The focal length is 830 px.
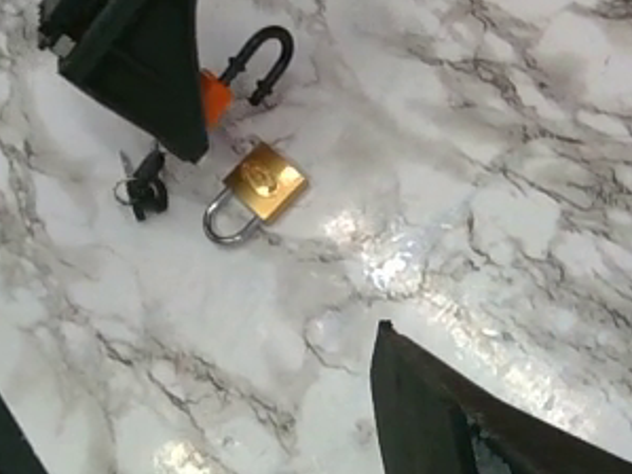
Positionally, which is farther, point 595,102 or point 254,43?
point 254,43

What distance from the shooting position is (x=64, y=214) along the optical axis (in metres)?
0.484

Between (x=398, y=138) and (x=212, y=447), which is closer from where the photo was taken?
(x=212, y=447)

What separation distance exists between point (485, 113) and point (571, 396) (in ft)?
0.472

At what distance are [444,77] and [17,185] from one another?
0.266 meters

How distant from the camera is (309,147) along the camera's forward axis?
448mm

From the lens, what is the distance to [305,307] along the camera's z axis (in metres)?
0.413

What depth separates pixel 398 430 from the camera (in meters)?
0.135

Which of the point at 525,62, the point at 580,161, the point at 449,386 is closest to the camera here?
the point at 449,386

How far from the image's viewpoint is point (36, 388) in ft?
1.456

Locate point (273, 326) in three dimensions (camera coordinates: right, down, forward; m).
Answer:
(-0.022, 0.045, 0.415)

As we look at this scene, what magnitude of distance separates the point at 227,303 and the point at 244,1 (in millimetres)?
192

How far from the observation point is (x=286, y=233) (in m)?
0.432

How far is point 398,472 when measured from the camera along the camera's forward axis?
13.3cm

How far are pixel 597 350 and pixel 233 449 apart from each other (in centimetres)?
16.9

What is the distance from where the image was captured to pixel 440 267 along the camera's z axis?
40.0cm

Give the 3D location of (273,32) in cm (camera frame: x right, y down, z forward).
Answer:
(-2.4, -11.2, 45.8)

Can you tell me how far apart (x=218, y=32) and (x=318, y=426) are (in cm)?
24.5

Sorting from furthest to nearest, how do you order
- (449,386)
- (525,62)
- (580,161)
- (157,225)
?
1. (157,225)
2. (525,62)
3. (580,161)
4. (449,386)

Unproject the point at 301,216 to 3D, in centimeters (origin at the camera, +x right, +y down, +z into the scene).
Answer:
(-0.8, -1.0, 43.3)

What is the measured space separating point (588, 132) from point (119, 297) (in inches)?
9.92

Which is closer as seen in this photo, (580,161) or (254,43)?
(580,161)

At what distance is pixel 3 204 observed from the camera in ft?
1.649
